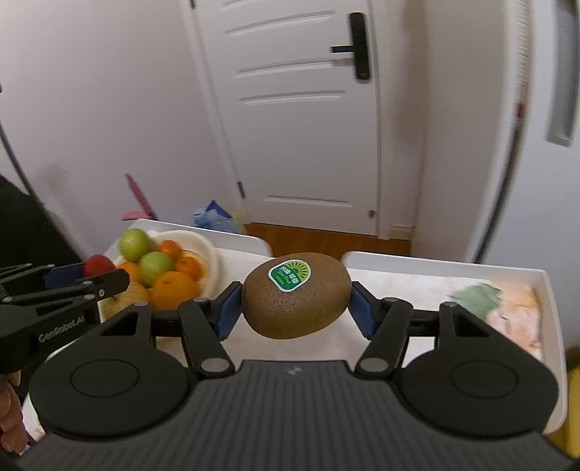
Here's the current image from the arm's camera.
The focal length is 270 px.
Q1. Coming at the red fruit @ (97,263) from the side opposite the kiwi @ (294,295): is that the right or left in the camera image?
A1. left

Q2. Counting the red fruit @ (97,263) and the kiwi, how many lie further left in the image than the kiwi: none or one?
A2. one

